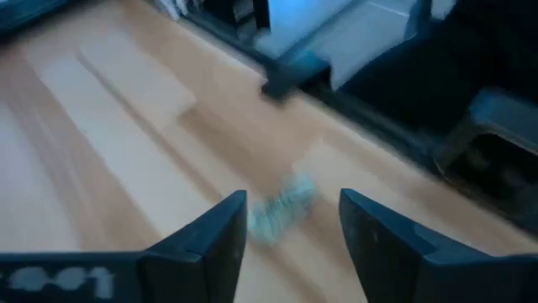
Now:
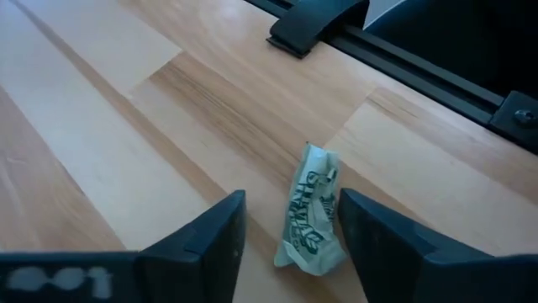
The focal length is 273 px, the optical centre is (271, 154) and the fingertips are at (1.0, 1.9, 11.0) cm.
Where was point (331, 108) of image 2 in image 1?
[298, 142]
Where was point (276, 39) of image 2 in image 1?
[264, 93]
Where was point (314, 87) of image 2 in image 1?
[288, 127]
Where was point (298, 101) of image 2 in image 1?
[276, 136]
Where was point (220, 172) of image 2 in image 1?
[223, 186]
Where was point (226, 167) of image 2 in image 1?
[227, 181]
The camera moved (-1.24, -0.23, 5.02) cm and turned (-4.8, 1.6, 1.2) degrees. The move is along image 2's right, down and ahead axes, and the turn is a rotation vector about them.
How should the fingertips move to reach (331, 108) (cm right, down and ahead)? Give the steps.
In image 1: (298, 142)
Lens distortion: small
With the camera's turn undone = (298, 142) rotated by (4.8, -1.6, -1.2) degrees = (290, 119)
Parallax in x = 290 - 331 = -41 px
Pixels from centre = 290 - 271 = 19 px
Depth = (focal length × move right - pixels from centre × move ahead) / parallax = (273 × (-1.24) - 19 × 5.02) / (-41) = (-338.52 - 95.38) / (-41) = -433.9 / (-41) = 10.6 cm
Right of the camera = (x - centre x) × depth / focal length = (331 - 271) × 10.6 / 273 = 2.3 cm
Down from the camera = (y - centre y) × depth / focal length = (108 - 154) × 10.6 / 273 = -1.8 cm
From the fingertips = (right, down, depth) - fingertips = (2.3, -1.8, 10.6) - (1.0, 1.9, 11.0) = (1.3, -3.7, -0.4) cm
Between the fingers? no
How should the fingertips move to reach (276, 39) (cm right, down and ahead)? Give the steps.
In image 1: (264, 93)
Lens distortion: small
With the camera's turn undone = (264, 93) rotated by (4.8, -1.6, -1.2) degrees = (255, 69)
Parallax in y = 69 - 39 = 30 px
Pixels from centre = 69 - 154 = -85 px
Depth = (focal length × move down - pixels from centre × move ahead) / parallax = (273 × (-0.23) - (-85) × 5.02) / 30 = (-62.79 - (-426.7)) / 30 = 363.91 / 30 = 12.1 cm
Right of the camera = (x - centre x) × depth / focal length = (276 - 271) × 12.1 / 273 = 0.2 cm
Down from the camera = (y - centre y) × depth / focal length = (39 - 154) × 12.1 / 273 = -5.1 cm
From the fingertips = (right, down, depth) - fingertips = (0.2, -5.1, 12.1) - (1.0, 1.9, 11.0) = (-0.8, -7.0, 1.1) cm
Between the fingers? no
